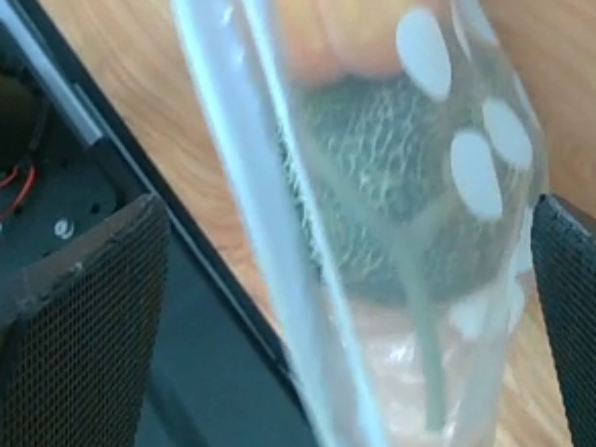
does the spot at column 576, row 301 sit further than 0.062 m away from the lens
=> yes
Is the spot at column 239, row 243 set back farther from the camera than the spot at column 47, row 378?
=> yes
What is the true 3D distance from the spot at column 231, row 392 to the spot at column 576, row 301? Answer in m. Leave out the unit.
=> 0.304
